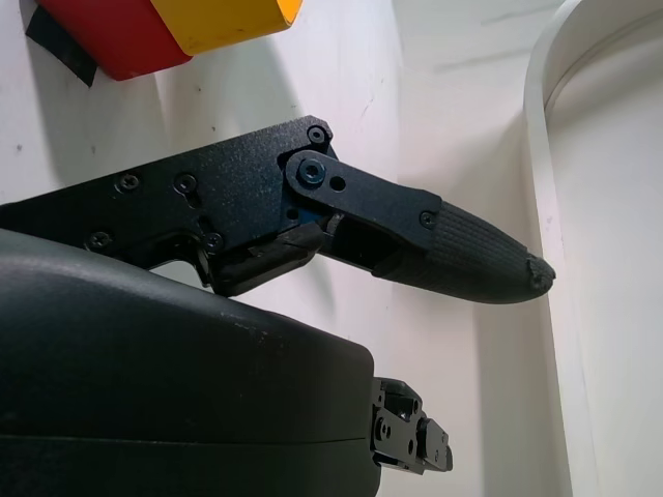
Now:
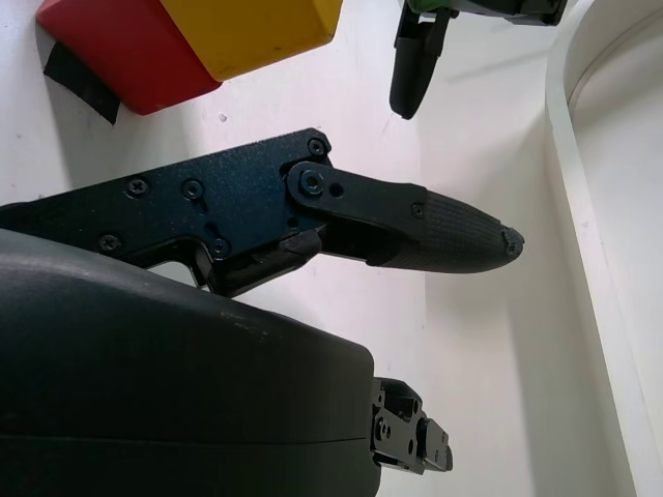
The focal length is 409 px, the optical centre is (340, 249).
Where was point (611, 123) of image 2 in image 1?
[584, 126]
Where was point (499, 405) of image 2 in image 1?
[456, 386]
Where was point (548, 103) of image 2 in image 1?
[526, 101]
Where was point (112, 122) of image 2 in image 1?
[89, 85]
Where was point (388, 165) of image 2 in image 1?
[365, 150]
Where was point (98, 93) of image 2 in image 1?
[77, 57]
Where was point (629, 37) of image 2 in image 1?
[608, 45]
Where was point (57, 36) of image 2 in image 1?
[39, 2]
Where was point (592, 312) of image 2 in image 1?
[546, 303]
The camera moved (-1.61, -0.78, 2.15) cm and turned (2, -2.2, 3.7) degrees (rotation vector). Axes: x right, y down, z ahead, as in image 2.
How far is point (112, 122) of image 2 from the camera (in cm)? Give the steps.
Match in image 1: (89, 85)
Lens distortion: small
Without the rotation = (89, 85) rotated by (-2, 2.2, -3.7) degrees = (104, 120)
Shift in x = 104 - 112 = -8 px, too small to triangulate
Depth ≈ 16.5 cm
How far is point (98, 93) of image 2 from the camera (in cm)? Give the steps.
Match in image 1: (77, 57)
Lens distortion: small
Without the rotation = (77, 57) rotated by (-2, 2.2, -3.7) degrees = (91, 95)
Shift in x = 91 - 98 = -7 px, too small to triangulate
Depth ≈ 16.0 cm
